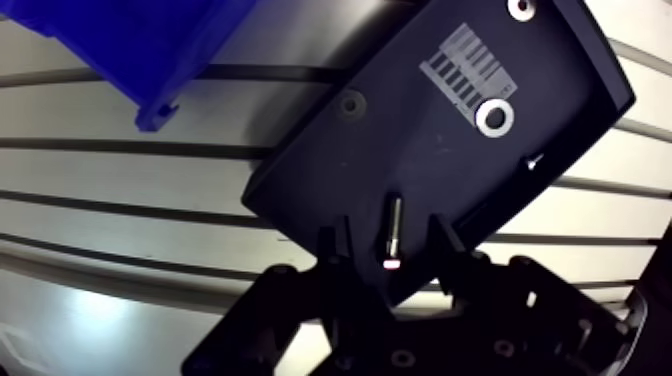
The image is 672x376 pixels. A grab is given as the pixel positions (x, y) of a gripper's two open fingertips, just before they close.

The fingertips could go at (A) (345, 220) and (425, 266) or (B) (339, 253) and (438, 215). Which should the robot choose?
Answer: B

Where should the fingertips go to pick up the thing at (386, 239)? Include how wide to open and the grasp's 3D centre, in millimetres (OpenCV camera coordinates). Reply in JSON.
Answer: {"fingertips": [[368, 226], [418, 233]], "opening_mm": 33, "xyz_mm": [45, 24, 237]}

